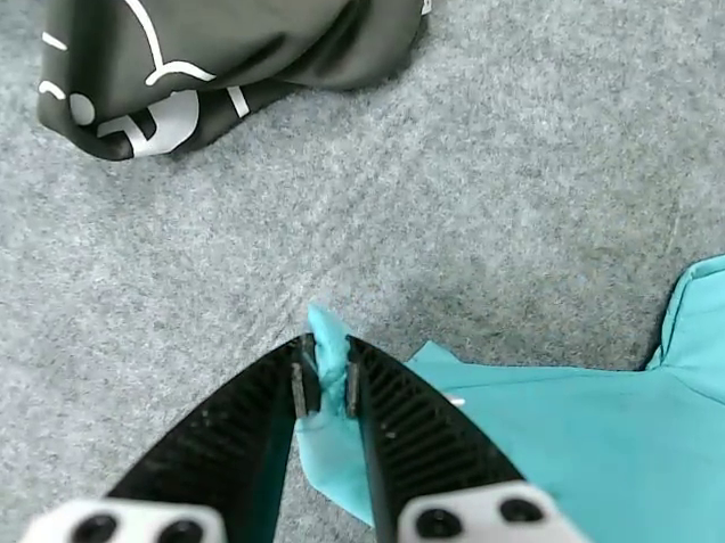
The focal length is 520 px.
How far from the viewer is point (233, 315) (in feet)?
0.714

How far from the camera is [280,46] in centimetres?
17.0

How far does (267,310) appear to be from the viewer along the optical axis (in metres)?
0.218

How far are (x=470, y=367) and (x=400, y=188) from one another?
0.079 metres

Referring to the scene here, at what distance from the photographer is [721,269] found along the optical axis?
0.227 m

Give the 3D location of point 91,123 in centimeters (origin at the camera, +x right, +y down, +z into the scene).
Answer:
(-9.2, -5.0, 17.4)

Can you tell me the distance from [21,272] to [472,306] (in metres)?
0.188

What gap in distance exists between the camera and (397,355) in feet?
0.731

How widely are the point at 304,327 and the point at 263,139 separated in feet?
0.263

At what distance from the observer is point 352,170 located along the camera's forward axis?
216mm

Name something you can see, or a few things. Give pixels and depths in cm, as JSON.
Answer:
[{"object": "black shirt", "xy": [227, 57], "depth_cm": 16.8}]

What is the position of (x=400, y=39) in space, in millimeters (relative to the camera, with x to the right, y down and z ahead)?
(14, -85, 191)

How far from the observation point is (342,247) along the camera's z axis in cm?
21.8

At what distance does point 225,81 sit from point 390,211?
0.082 m

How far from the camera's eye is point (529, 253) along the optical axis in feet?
0.735
